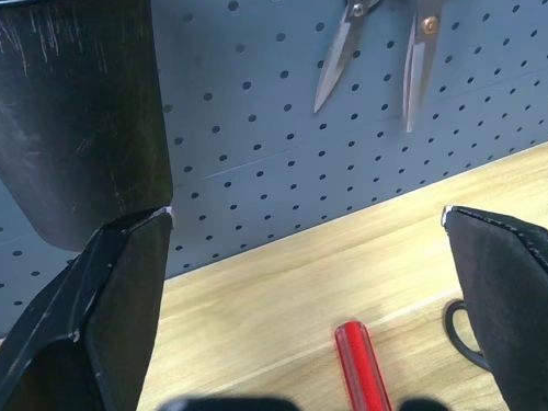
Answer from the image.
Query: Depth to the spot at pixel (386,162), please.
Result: approximately 0.365 meters
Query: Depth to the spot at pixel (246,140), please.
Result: approximately 0.293 meters
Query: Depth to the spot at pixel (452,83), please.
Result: approximately 0.326 meters
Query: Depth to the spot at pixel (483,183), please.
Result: approximately 0.402 meters
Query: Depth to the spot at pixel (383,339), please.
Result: approximately 0.315 meters
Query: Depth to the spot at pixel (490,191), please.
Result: approximately 0.395 meters
